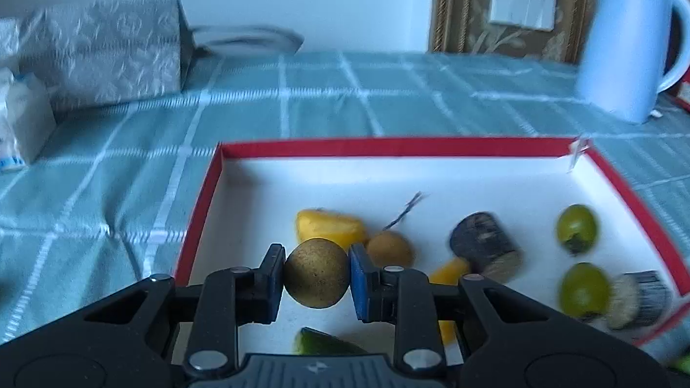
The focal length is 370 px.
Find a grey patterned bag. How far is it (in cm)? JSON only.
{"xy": [102, 52], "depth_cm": 36.6}
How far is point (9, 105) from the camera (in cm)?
25.1
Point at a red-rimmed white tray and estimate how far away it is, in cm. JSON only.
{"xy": [256, 186], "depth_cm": 26.3}
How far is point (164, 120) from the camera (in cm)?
35.7
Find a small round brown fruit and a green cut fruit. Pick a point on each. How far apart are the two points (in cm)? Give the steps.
Small round brown fruit: pixel (316, 272), depth ≈ 13.1 cm
Green cut fruit: pixel (310, 340), depth ≈ 13.4 cm
Offset in the image plane ≈ 3.1 cm
Depth offset = 13.4 − 13.1 = 0.3 cm
Total distance = √(offset in the image plane² + depth offset²) = √(3.1² + 0.3²) = 3.1 cm
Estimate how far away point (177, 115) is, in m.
0.366
